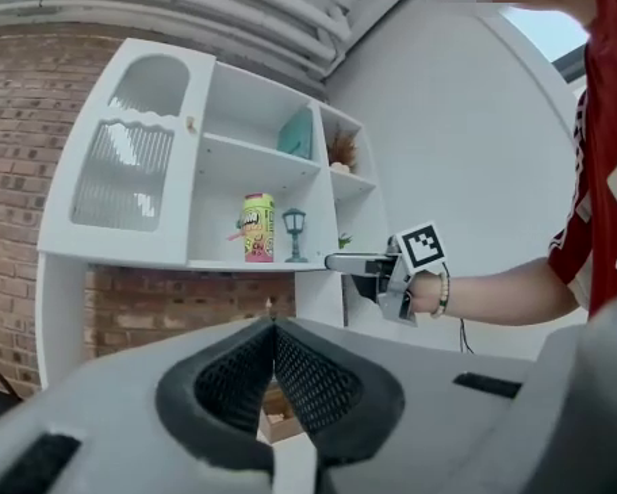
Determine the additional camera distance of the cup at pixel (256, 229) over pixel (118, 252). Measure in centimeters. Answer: 19.9
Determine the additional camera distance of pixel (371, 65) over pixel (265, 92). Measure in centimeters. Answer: 38.4
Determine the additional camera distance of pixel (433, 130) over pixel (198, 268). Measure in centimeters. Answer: 38.3
